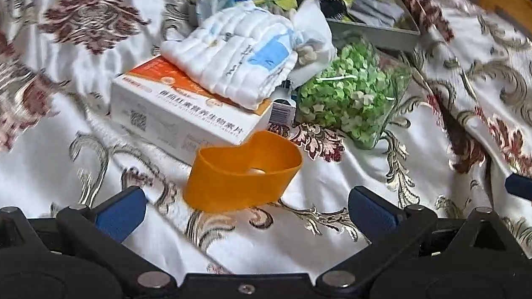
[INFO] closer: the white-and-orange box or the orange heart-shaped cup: The orange heart-shaped cup.
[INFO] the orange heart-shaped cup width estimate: 0.05 metres.
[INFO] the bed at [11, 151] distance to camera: 0.18 metres.
